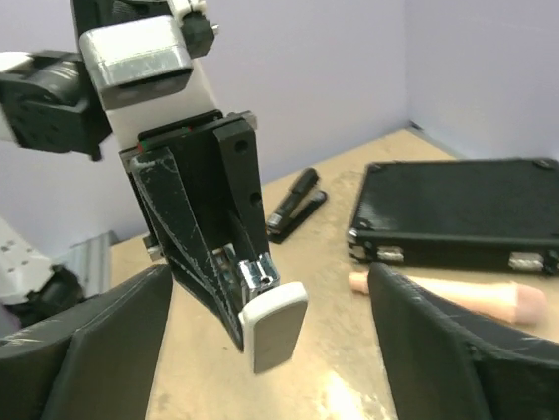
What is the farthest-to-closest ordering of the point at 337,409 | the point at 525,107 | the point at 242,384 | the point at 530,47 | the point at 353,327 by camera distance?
the point at 525,107, the point at 530,47, the point at 353,327, the point at 242,384, the point at 337,409

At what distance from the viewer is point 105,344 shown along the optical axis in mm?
87

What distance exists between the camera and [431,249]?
0.541 m

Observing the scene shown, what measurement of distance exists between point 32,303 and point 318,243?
428 mm

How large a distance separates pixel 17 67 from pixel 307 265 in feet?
1.518

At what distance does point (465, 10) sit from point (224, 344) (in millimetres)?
670

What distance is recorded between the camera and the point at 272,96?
0.808 metres

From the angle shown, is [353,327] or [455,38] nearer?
[353,327]

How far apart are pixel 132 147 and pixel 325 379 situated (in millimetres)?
376

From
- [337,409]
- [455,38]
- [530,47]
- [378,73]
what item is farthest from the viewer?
[378,73]

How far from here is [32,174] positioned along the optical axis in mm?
726

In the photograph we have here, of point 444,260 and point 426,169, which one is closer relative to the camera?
point 444,260

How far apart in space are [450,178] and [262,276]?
50.7 cm

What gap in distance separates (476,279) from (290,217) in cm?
30.7

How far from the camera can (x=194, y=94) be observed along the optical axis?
21.4 cm

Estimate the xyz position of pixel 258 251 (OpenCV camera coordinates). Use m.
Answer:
(-0.012, 0.024, 0.228)

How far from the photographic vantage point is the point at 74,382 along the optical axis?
0.242 feet

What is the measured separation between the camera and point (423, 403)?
93 millimetres

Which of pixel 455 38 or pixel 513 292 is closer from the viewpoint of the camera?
pixel 513 292

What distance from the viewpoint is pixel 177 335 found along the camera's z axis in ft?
1.891

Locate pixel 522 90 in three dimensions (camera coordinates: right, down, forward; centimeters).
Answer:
(38.5, -18.8, 62.5)

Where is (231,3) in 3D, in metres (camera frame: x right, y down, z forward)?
(-0.084, -0.363, 0.695)

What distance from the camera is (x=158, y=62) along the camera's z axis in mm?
169
